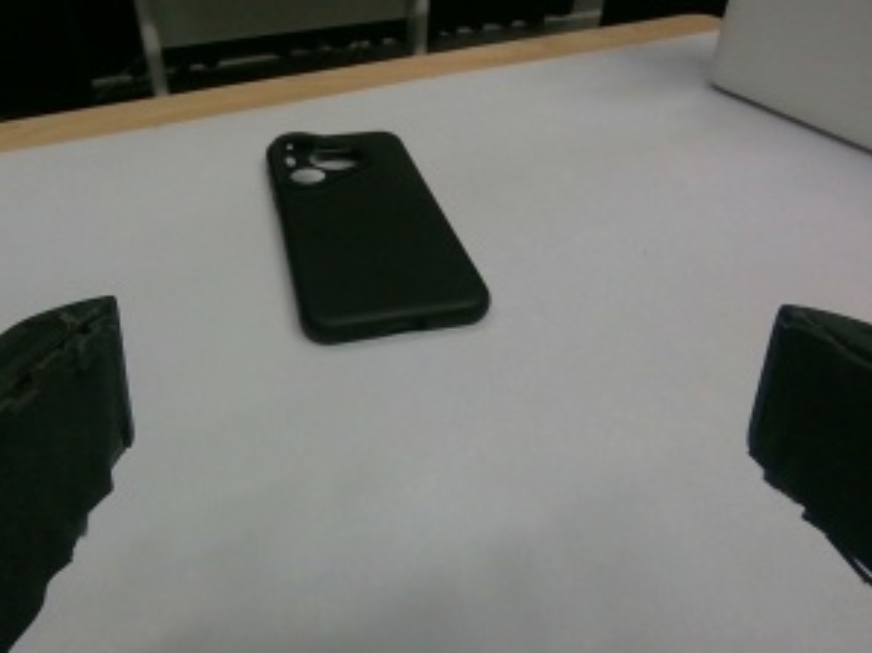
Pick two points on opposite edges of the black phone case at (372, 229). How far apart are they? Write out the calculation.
Real size ≈ 7.4 cm
Endpoints: (287, 248), (442, 215)
Size in pixels = sqrt((442 - 287)^2 + (248 - 215)^2) = 158 px
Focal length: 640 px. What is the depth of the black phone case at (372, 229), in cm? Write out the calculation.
Distance = focal length * real size / size in pixels = 640 * 7.4 / 158 = 30.0 cm
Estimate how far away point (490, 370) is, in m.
0.238
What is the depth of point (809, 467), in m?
0.081
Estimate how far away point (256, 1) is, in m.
1.644
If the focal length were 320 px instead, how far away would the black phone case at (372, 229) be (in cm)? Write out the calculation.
Distance = focal length * real size / size in pixels = 320 * 7.4 / 158 = 15.0 cm
